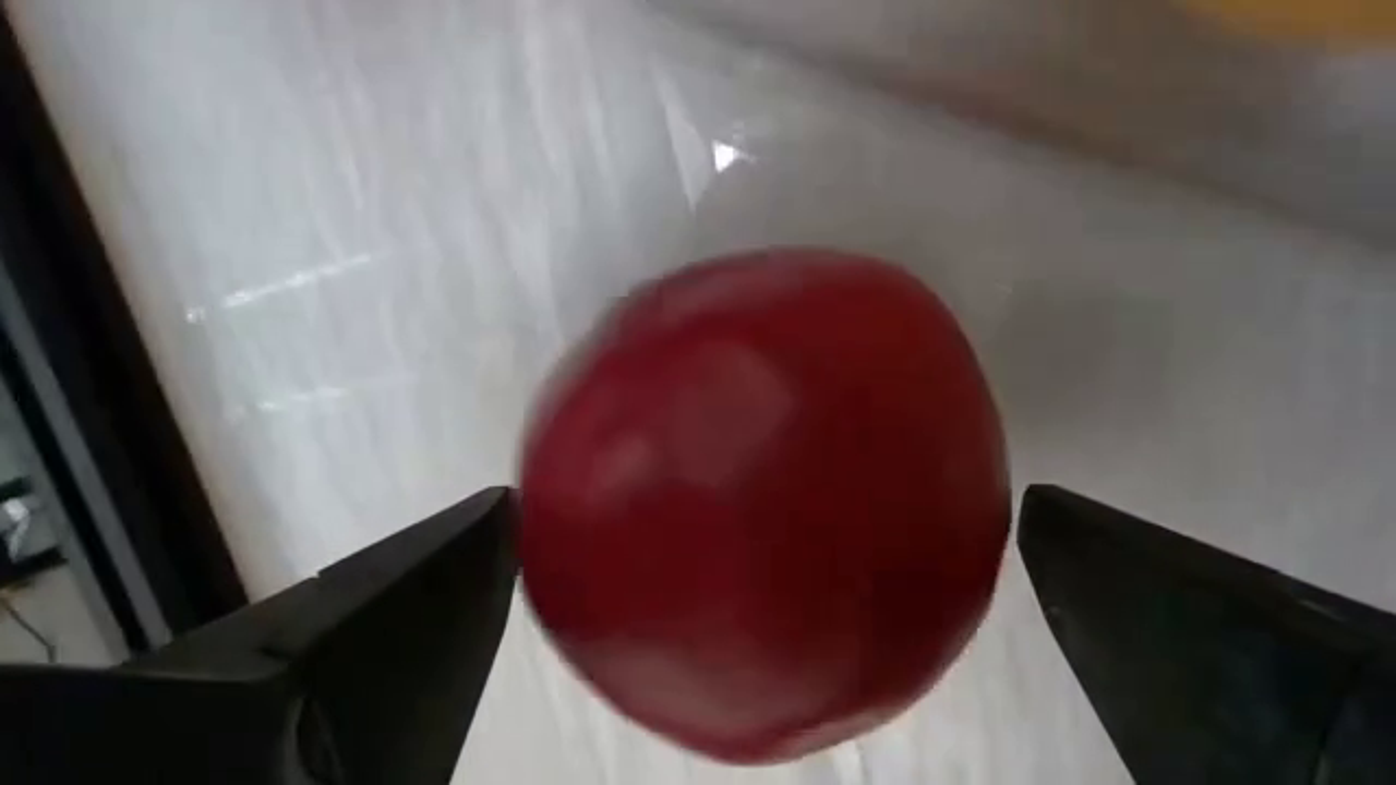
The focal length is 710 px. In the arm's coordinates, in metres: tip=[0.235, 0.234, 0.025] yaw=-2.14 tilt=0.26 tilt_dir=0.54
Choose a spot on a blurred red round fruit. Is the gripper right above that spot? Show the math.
Blurred red round fruit: at (764, 502)
Spot straight below the gripper: (770, 522)
Gap right in the picture ≈ 0.003 m
Gap up in the picture ≈ 0.012 m
Picture right, in the arm's axes = (cos(yaw), sin(yaw)) = (cos(-2.14), sin(-2.14)) = (-0.539, -0.842)
Picture up, in the arm's axes = (-sin(yaw), cos(yaw)) = (0.842, -0.539)
Move = gap right × picture right + gap up × picture up = 0.003 × (-0.539, -0.842) + 0.012 × (0.842, -0.539) = (0.008, -0.009) m
New position = tip + move = (0.235, 0.234) + (0.008, -0.009) = (0.243, 0.225) m
Distance to move = √(0.008² + (-0.009)²) = 0.012 m
Lined up (within 0.02 m)? 0.012 < 0.02, so yes
